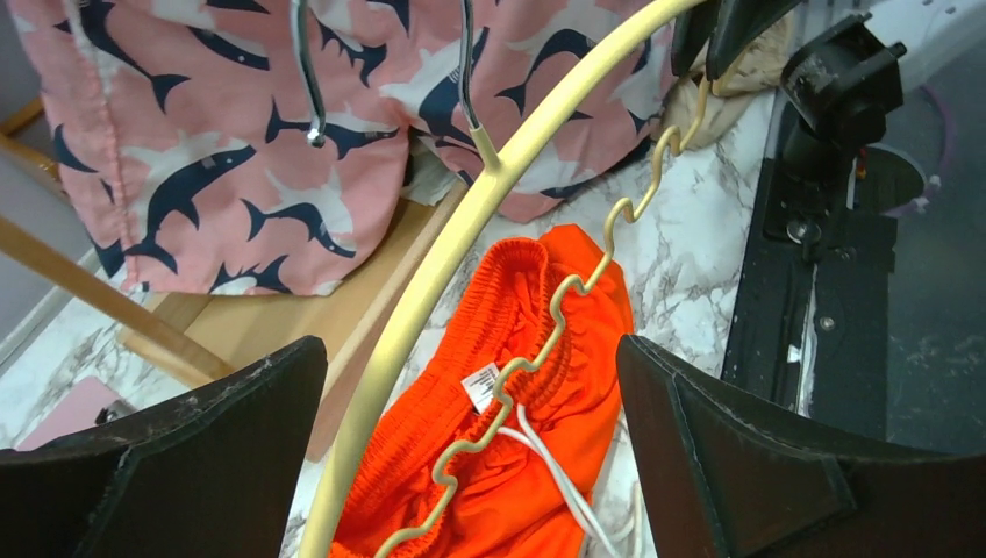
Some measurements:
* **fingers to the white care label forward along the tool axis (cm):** 11.5
